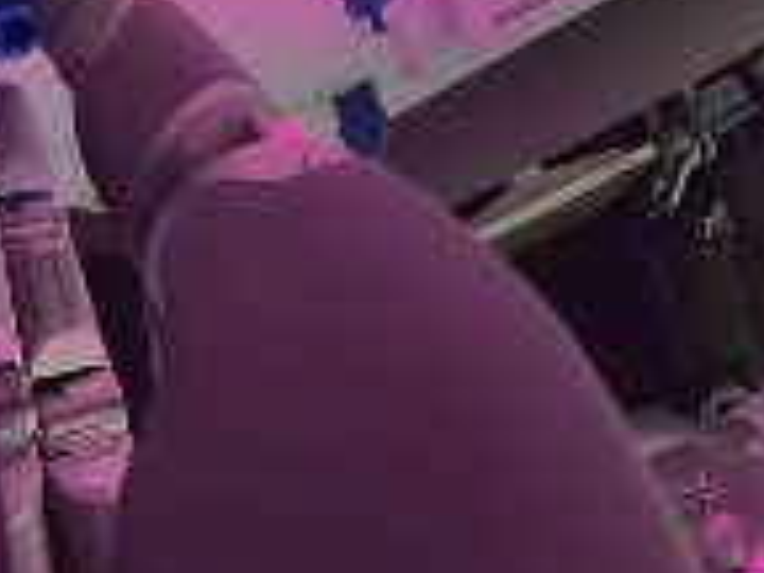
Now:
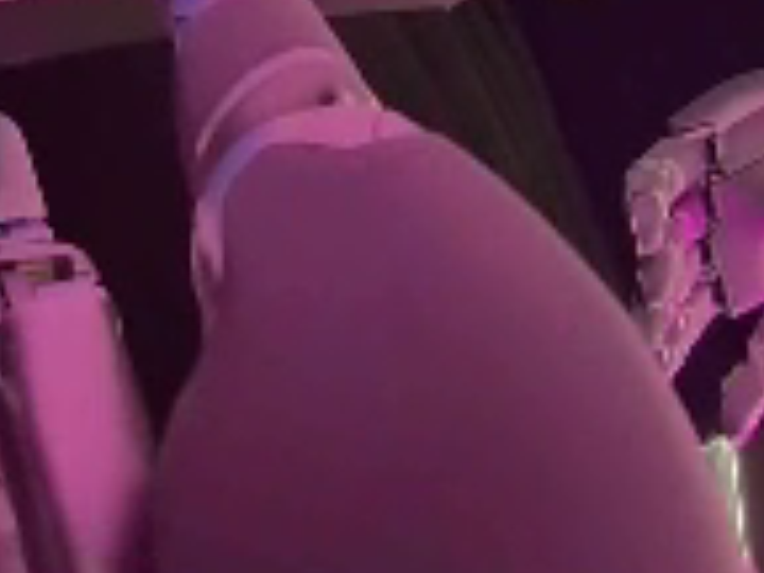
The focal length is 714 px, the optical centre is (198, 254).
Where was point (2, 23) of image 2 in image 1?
out of view
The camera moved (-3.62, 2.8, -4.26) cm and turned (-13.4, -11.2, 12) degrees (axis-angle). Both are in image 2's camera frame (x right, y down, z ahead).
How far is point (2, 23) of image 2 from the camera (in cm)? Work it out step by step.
Match in image 1: out of view, so can't triangulate
Depth ≈ 23.3 cm
